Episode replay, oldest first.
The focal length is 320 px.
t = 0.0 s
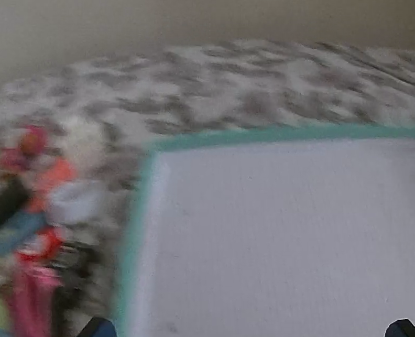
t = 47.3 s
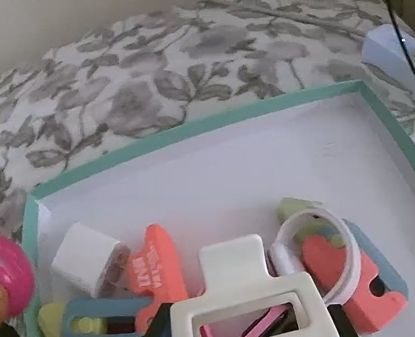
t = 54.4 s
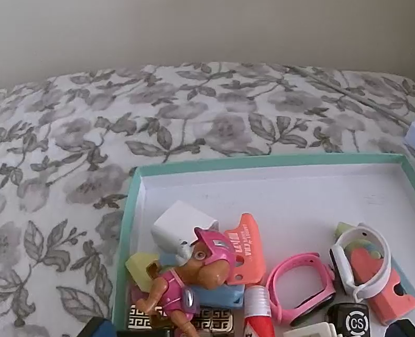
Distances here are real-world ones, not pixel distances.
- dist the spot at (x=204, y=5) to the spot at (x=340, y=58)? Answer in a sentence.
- They're about 268 mm apart.
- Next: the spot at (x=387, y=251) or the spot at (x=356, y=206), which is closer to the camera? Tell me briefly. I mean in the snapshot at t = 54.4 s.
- The spot at (x=387, y=251), it seems.
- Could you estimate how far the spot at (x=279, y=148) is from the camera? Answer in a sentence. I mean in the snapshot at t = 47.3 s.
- I'd estimate 246 mm.
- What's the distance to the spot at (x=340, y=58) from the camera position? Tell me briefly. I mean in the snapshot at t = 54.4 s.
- Maybe 554 mm.
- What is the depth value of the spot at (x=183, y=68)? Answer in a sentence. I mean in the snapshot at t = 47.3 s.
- It's about 318 mm away.
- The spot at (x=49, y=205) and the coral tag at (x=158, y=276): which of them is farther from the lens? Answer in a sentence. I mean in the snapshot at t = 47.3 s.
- That's the spot at (x=49, y=205).
